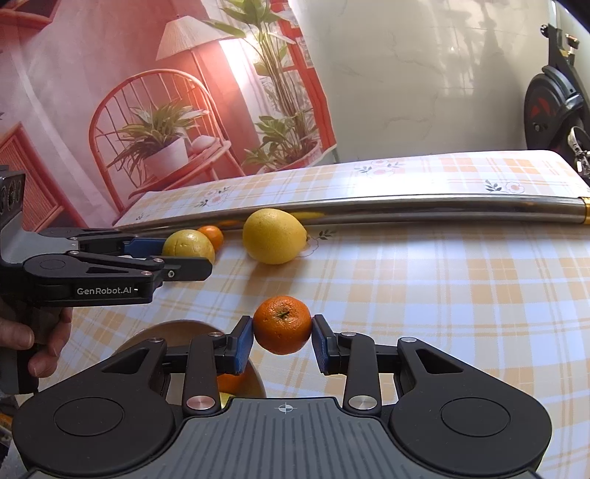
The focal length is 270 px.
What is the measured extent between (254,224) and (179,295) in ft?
0.411

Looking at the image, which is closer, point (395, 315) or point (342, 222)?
point (395, 315)

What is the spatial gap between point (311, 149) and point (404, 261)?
94.8cm

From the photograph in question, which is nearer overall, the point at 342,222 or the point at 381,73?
the point at 342,222

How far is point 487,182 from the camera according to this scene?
25.8 centimetres

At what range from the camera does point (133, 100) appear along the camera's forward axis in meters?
0.598

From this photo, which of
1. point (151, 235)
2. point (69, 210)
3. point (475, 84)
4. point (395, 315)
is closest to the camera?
point (395, 315)

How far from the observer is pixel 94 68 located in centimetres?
47.9

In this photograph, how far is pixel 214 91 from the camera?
740mm

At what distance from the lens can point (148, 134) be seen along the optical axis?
668mm

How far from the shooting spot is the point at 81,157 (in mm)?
567

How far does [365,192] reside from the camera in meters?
0.321

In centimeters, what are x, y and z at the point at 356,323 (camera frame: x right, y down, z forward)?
(5.7, 5.0, 20.3)

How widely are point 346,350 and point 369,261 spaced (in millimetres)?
158

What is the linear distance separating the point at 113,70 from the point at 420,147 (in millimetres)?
1290

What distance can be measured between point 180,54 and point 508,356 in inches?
37.30

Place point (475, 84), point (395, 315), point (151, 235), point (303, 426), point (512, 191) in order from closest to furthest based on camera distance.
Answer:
1. point (303, 426)
2. point (395, 315)
3. point (512, 191)
4. point (151, 235)
5. point (475, 84)

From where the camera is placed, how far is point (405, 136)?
1126mm

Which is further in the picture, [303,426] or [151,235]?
[151,235]

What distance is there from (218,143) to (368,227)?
2.321 ft

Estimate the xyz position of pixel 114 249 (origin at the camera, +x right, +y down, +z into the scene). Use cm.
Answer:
(-14.2, -0.7, 20.5)

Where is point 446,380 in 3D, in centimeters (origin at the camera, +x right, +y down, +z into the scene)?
(4.4, 3.3, 6.0)

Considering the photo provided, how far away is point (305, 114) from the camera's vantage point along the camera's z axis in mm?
983
